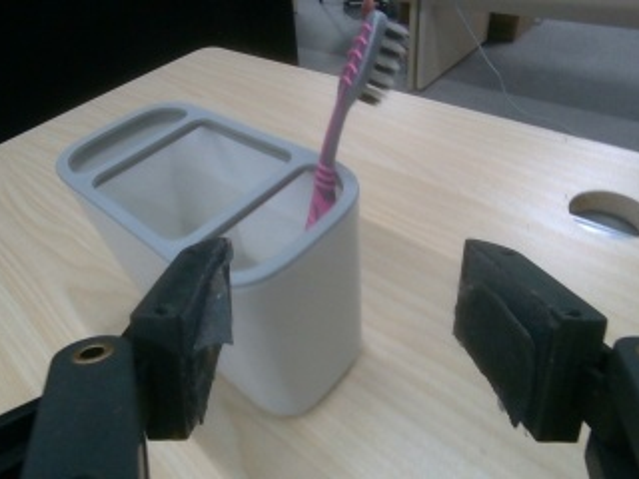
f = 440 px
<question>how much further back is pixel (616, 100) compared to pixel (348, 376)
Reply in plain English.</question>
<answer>Approximately 136.0 centimetres.</answer>
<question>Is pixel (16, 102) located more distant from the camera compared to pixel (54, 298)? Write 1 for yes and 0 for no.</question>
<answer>1</answer>
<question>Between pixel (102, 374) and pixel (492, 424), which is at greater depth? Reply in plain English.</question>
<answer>That's pixel (492, 424).</answer>
